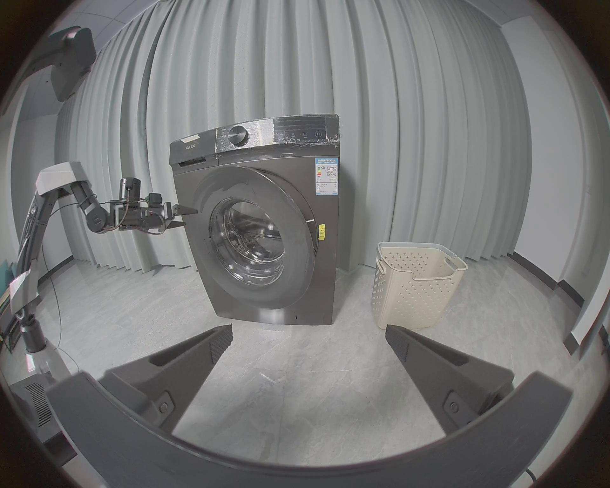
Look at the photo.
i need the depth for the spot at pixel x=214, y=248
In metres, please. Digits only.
0.569

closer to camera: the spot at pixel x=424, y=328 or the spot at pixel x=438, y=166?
spot at pixel x=424, y=328

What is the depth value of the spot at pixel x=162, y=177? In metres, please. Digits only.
0.945

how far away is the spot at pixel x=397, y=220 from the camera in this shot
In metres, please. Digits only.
1.043

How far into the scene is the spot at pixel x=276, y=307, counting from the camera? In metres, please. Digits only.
0.546

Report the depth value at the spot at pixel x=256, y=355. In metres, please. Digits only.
0.604

